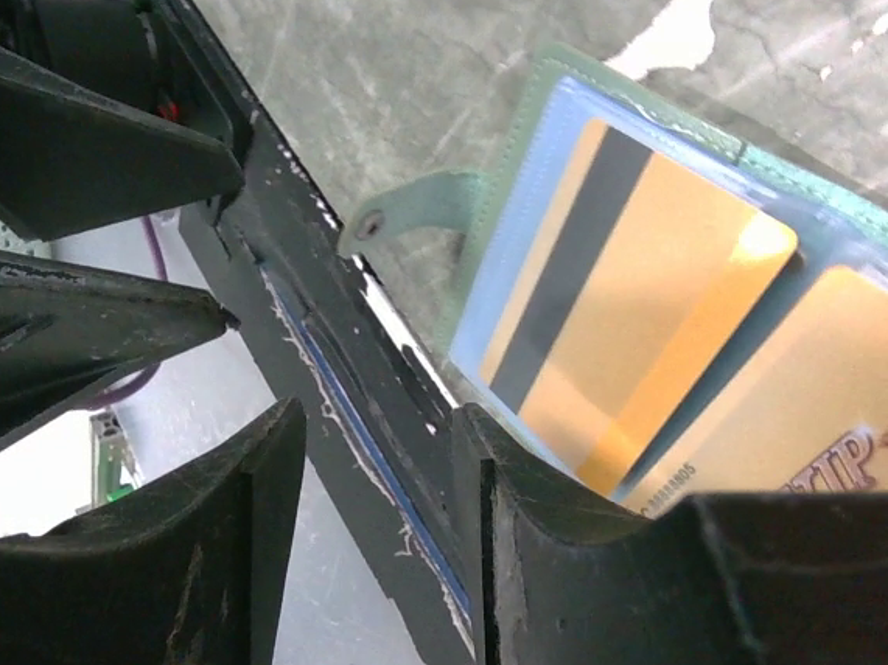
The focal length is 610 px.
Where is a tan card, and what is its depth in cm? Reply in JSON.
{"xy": [800, 421], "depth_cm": 12.1}
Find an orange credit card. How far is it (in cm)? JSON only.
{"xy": [650, 261], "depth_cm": 13.9}
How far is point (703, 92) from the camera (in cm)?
13.3
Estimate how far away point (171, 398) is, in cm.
49.2
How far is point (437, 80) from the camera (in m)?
0.192
